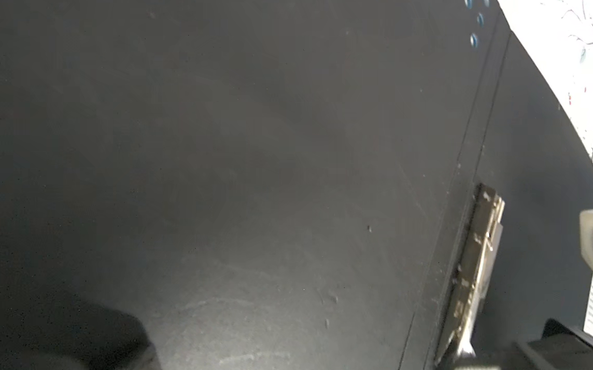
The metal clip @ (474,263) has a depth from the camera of 18.8 centimeters.
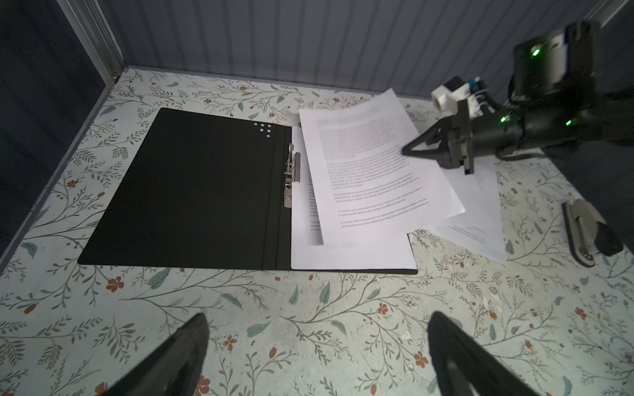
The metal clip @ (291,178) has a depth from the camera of 42.0 centimeters.
